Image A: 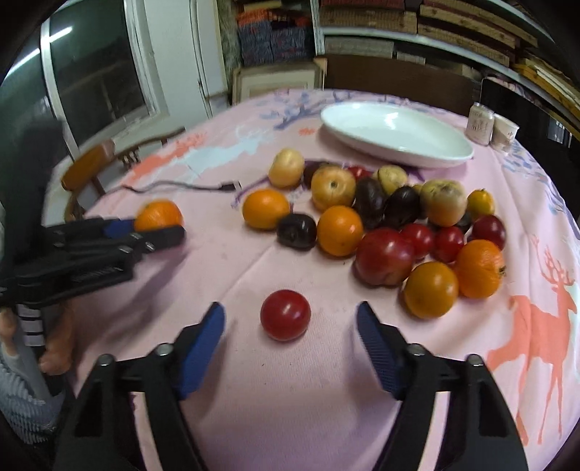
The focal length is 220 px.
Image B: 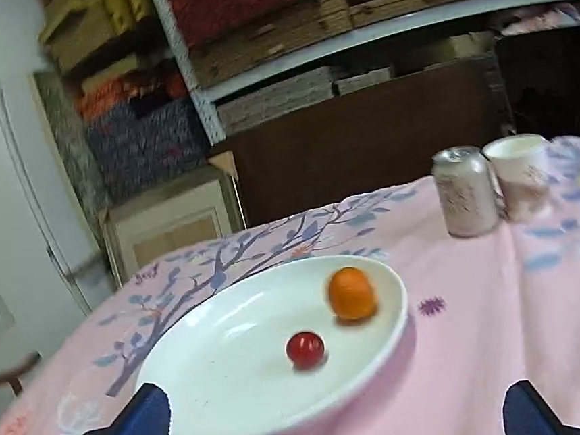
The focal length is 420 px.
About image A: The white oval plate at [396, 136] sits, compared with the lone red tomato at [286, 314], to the right in the photo.
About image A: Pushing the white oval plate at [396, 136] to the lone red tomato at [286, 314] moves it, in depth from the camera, closer
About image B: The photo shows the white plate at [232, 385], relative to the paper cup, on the left.
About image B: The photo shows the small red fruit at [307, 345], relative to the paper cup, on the left.
